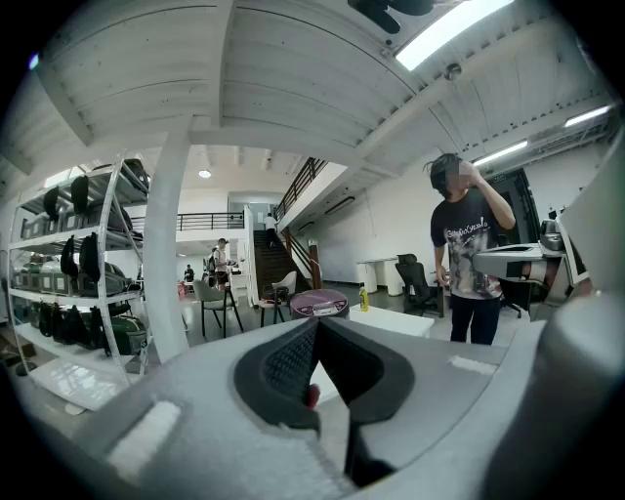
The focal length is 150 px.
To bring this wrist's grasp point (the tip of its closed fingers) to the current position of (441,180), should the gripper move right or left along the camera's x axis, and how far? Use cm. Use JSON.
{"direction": "right", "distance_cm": 77.1}

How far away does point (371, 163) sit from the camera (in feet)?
7.374

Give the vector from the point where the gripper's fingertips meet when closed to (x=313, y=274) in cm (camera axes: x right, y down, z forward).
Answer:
(-3.6, 67.6, 350.5)

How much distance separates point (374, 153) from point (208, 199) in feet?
22.251

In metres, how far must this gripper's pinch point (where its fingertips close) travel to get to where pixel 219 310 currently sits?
2.096

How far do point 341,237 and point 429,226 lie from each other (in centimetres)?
259.6

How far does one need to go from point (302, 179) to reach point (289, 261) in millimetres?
2669

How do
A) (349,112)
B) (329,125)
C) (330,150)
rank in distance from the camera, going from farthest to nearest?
(330,150) → (329,125) → (349,112)

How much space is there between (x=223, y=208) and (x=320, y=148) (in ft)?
19.639

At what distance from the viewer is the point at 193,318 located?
2.184 m

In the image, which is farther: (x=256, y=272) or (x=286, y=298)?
(x=256, y=272)

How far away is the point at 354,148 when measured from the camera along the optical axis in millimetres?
2086

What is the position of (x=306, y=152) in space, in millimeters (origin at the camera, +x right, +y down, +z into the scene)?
(-124, -1286, 1842)

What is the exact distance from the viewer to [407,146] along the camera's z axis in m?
2.042

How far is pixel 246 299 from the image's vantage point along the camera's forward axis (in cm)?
334.0

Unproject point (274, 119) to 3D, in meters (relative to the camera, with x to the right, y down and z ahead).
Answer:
(-0.487, -1.531, 1.433)

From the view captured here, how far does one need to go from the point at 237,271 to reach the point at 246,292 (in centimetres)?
53.7

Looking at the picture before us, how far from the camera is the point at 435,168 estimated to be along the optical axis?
709 mm

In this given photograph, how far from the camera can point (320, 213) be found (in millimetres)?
4950

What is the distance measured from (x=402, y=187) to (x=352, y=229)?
178.7cm

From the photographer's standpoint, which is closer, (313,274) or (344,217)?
(313,274)

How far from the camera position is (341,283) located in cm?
490.9

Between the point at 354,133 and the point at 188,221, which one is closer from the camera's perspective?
the point at 354,133

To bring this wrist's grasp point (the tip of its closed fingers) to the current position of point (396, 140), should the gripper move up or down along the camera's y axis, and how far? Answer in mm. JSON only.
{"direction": "up", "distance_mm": 1763}

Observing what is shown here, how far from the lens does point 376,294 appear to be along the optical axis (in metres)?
3.020

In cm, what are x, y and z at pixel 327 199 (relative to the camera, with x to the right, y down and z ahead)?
(35.2, -129.2, 402.5)

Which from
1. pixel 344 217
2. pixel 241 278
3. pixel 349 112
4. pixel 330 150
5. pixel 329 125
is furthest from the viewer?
pixel 344 217
